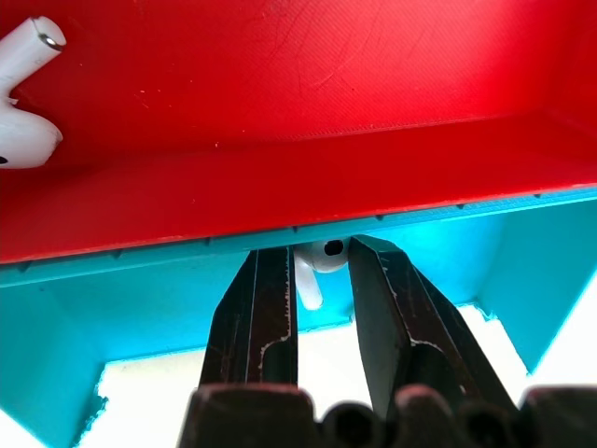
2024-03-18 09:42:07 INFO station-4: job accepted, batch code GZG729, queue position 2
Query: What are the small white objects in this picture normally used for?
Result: Listening to audio
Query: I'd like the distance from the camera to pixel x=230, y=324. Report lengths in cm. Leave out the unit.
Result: 6.2
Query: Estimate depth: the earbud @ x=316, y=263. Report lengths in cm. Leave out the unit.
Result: 9.7
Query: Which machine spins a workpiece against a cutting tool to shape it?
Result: A lathe
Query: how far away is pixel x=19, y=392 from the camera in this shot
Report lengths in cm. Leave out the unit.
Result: 10.0
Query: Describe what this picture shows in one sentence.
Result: A black two-fingered gripper is holding a white earbud over a blue open compartment, while another white earbud lies in a red tray beside it.
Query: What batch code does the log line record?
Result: The log line records batch code GZG729.
